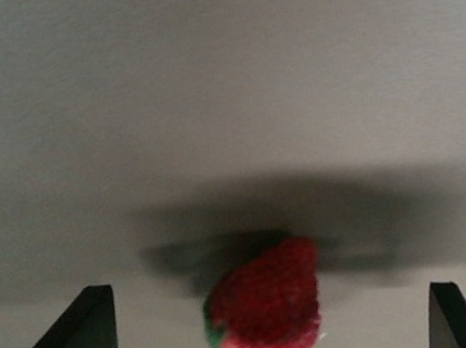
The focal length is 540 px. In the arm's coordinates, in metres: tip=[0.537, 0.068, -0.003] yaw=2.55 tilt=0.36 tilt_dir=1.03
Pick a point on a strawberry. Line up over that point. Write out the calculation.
Strawberry: pixel (265, 308)
Where the gripper would land: (272, 294)
Error right in the image: about -0.002 m
Error up in the image: about 0.012 m, after correcting for the viewing angle (in raw pixels, the point is below the landing spot)
Image right, in the arm's axes = (cos(yaw), sin(yaw)) = (cos(2.55), sin(2.55)) = (-0.830, 0.558)
Image up, in the arm's axes = (-sin(yaw), cos(yaw)) = (-0.558, -0.830)
Move = error right * image right + error up * image up = -0.002 * (-0.830, 0.558) + 0.012 * (-0.558, -0.830) = (-0.005, -0.011) m
Target = tip + move = (0.537, 0.068) + (-0.005, -0.011) = (0.532, 0.057) m
Length of the move = sqrt((-0.005)^2 + (-0.011)^2) = 0.012 m
Lined up to begin with (within 0.02 m)? 0.012 < 0.02, so yes
